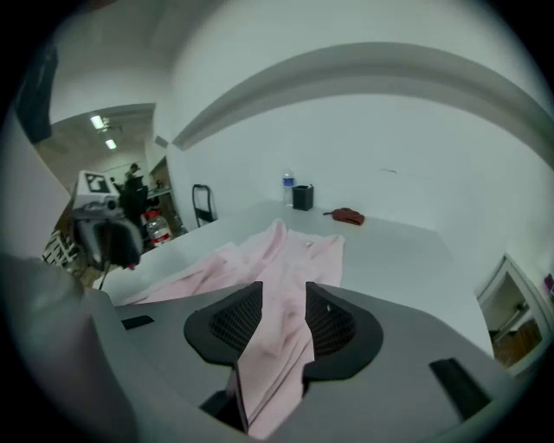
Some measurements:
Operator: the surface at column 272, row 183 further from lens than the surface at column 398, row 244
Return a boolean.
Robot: true
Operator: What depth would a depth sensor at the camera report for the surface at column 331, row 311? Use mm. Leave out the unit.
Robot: 66
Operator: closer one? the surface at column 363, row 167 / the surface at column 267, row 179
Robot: surface at column 363, row 167
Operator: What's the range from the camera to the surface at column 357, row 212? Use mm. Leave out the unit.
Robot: 599
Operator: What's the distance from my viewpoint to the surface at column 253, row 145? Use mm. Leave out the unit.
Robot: 809
